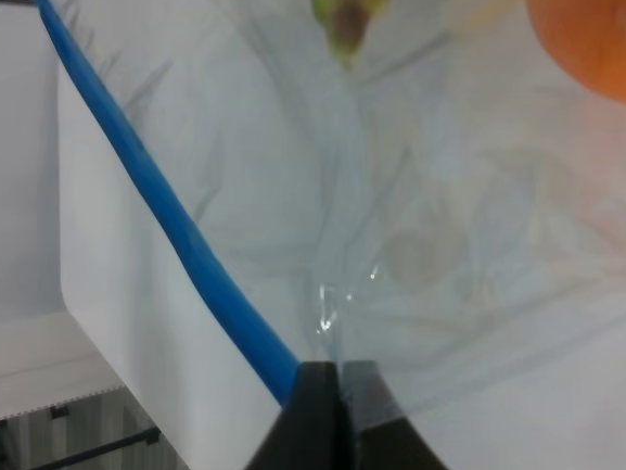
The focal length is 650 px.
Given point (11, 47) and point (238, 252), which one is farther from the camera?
point (11, 47)

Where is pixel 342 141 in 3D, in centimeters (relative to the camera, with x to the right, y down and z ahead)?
(1.6, -5.2, 36.3)

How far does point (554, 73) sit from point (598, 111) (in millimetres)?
23

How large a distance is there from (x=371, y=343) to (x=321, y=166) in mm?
106

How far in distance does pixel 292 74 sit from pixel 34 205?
47.5 cm

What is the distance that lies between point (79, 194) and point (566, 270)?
0.572 m

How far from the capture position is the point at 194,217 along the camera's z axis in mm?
503

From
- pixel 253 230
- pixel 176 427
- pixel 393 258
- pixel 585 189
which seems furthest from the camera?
pixel 176 427

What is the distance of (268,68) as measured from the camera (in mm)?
410

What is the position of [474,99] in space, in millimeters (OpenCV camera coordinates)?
(72, -60, 292)

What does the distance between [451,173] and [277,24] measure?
0.161 metres

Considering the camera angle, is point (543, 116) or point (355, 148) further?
point (355, 148)

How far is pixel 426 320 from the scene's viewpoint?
334mm

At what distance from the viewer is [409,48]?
31.8 centimetres

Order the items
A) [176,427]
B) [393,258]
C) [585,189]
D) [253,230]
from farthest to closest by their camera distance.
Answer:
1. [176,427]
2. [253,230]
3. [393,258]
4. [585,189]

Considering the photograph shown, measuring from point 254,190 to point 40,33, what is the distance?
0.364 meters

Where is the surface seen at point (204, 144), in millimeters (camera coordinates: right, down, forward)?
(-80, -66, 481)

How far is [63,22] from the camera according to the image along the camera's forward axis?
2.098 ft

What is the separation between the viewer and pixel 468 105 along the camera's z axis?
0.295 meters

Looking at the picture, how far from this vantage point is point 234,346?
0.490m

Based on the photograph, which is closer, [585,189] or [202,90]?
[585,189]

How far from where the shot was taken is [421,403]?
0.345m

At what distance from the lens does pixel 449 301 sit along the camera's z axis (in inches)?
12.58
